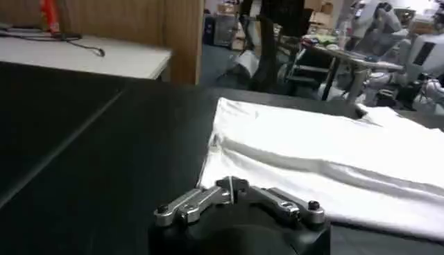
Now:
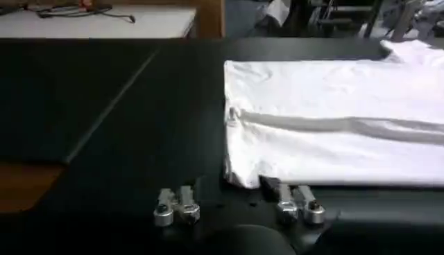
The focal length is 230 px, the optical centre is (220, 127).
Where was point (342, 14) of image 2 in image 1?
[304, 72]
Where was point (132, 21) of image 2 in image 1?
[101, 55]
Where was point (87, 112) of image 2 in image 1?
[13, 162]
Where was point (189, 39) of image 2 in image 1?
[161, 81]
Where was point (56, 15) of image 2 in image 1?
[12, 36]
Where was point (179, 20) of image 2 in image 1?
[153, 60]
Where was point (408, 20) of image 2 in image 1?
[360, 86]
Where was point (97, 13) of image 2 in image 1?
[62, 41]
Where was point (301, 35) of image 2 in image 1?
[270, 87]
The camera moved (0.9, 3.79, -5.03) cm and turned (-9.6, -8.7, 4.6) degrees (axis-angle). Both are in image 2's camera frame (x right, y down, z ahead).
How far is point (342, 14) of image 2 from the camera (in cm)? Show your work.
Same point in image 1: (304, 72)
Lens distortion: small
With the camera's turn undone = (304, 72) rotated by (9.6, 8.7, -4.6) degrees = (346, 14)
Shift in x = 346 − 342 = 4 px, too small to triangulate
Estimated depth ≈ 362.3 cm
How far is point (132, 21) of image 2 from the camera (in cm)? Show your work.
Same point in image 1: (101, 55)
Lens distortion: small
With the camera's turn undone = (101, 55) rotated by (9.6, 8.7, -4.6) degrees = (130, 25)
Shift in y = 25 − 21 = 4 px, too small to triangulate
Estimated depth ≈ 88.3 cm
